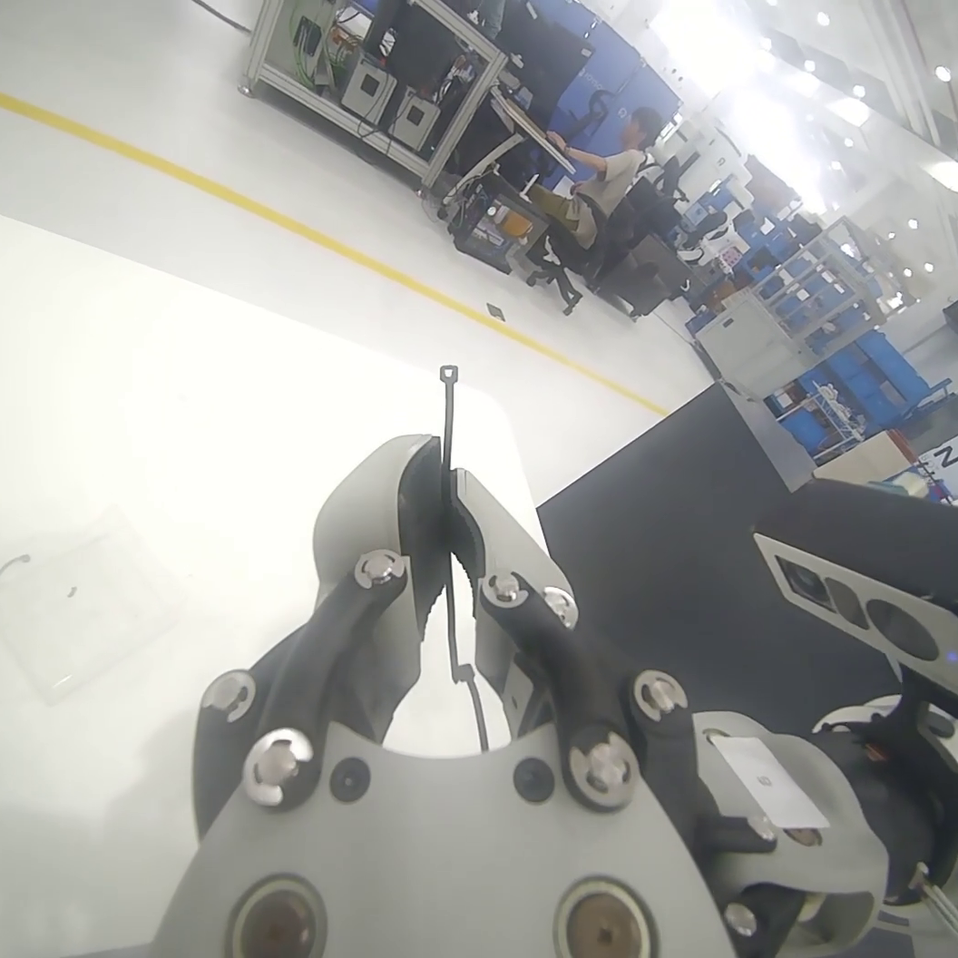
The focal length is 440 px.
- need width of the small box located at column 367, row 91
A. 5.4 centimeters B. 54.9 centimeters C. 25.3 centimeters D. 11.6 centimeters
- C
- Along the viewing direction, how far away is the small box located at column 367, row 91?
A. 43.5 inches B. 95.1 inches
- B
